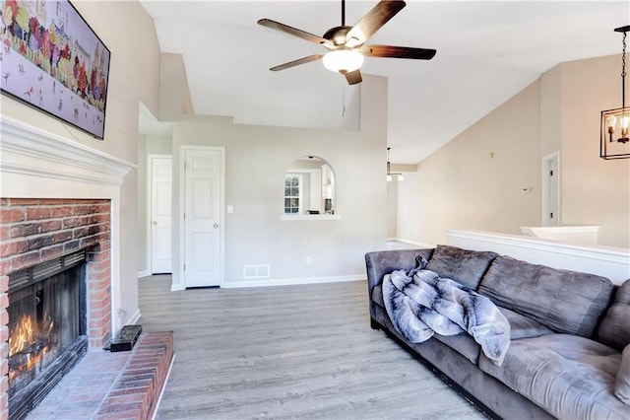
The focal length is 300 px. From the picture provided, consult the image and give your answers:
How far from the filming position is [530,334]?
1838mm

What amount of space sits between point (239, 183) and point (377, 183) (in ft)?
7.29

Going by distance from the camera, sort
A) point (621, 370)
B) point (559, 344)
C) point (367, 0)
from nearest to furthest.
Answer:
point (621, 370), point (559, 344), point (367, 0)

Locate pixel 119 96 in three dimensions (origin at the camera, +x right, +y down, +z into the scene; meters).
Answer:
(-1.75, -1.02, 2.70)

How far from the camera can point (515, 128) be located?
5781mm

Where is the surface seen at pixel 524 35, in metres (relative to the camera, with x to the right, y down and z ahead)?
(2.56, -2.12, 3.69)

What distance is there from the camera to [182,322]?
317 cm

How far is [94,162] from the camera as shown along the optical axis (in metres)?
1.93

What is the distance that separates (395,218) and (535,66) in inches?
243

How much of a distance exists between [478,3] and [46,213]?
3.91 m

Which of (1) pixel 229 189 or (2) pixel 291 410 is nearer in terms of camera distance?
(2) pixel 291 410

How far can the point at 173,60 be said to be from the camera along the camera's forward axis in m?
4.18

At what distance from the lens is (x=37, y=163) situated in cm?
139

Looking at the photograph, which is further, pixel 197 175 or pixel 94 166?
pixel 197 175

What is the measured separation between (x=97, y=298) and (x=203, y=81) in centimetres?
366

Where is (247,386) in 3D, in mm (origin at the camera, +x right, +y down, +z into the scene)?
(-464, 1217, 2082)

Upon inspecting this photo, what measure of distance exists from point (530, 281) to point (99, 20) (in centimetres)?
370

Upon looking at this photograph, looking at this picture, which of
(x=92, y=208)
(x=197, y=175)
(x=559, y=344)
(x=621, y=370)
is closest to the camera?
(x=621, y=370)

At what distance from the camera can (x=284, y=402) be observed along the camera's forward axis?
6.31 feet

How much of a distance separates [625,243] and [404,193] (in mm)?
5961

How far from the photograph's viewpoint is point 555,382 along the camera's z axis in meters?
1.38

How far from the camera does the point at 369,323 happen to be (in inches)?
123
